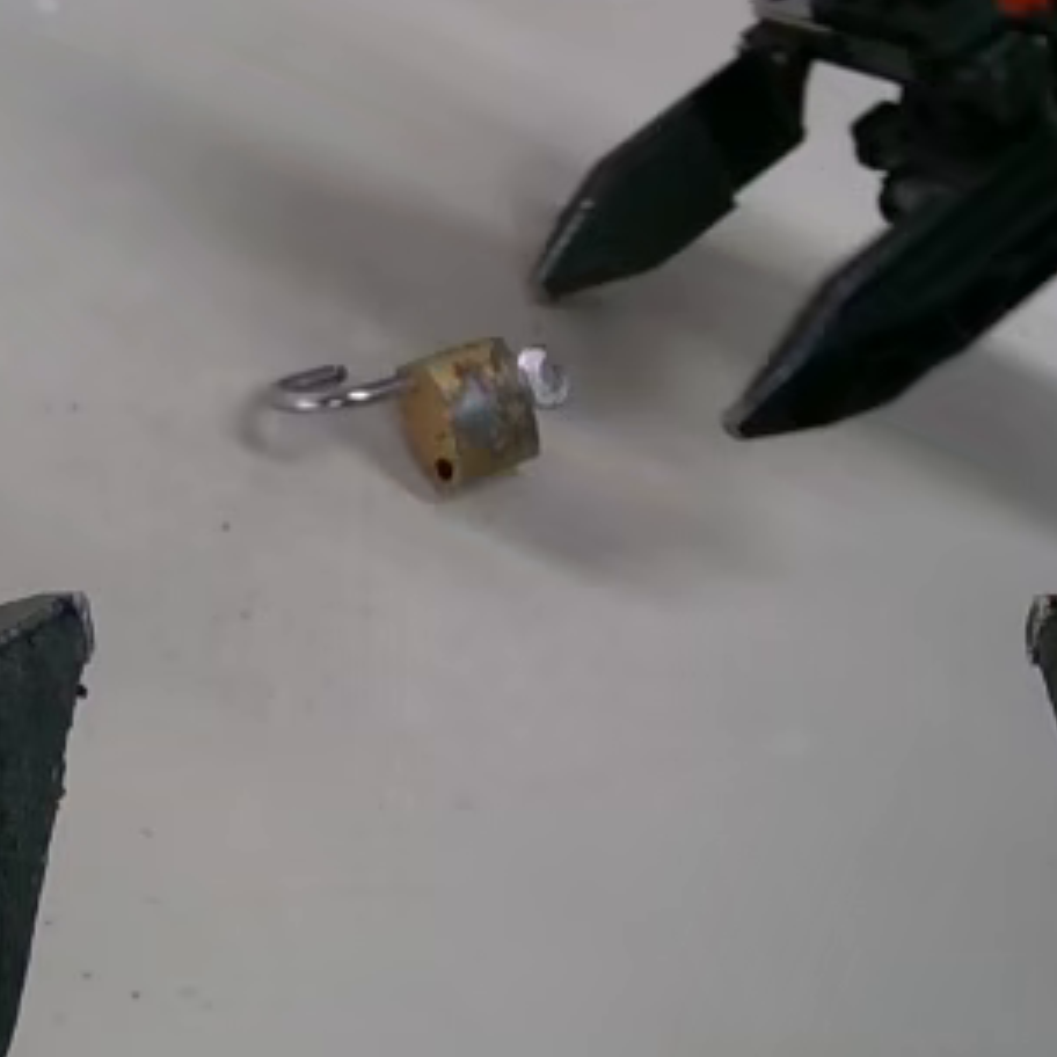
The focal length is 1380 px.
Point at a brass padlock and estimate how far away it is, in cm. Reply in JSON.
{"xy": [471, 394], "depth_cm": 23.6}
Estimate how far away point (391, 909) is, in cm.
18.0
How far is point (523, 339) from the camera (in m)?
0.270
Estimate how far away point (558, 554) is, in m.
0.237
